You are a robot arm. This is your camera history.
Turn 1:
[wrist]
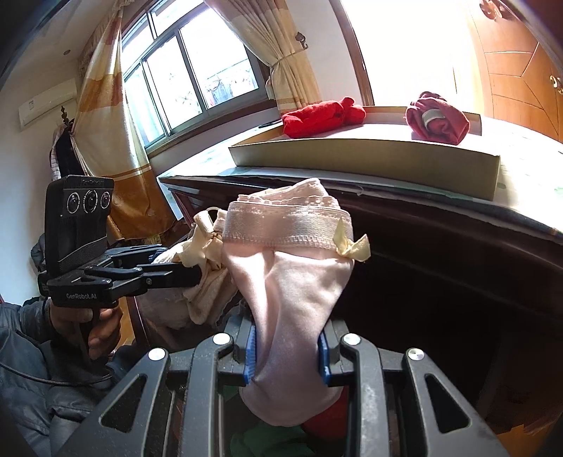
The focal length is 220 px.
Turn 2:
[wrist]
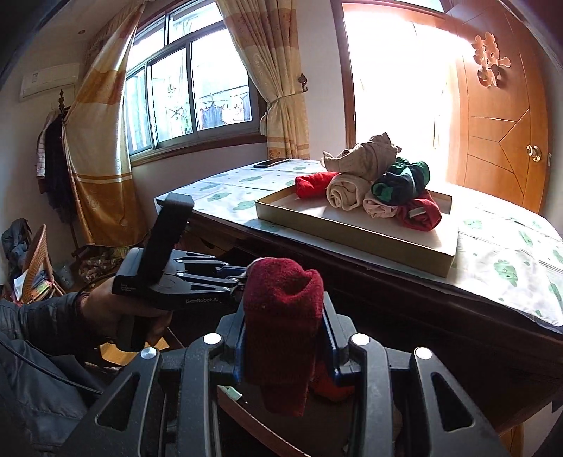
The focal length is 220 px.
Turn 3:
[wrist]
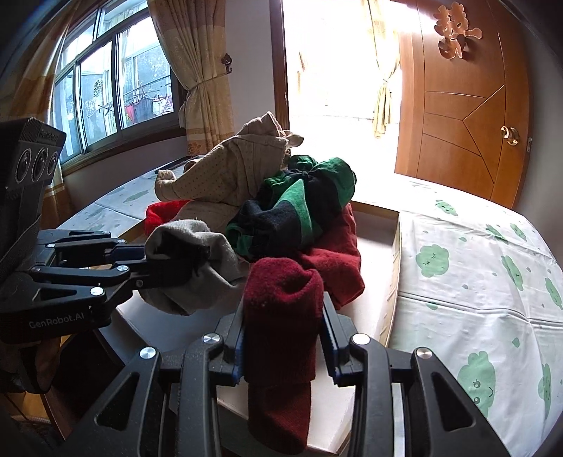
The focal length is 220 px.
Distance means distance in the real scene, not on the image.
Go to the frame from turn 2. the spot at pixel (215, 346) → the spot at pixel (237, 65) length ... 69 inches.
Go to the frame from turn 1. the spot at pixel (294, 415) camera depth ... 3 inches.
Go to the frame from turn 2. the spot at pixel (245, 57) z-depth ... 38 inches.
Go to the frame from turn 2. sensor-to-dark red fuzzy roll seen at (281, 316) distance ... 4 inches.
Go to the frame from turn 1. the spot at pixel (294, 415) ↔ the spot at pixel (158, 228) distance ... 85 inches.
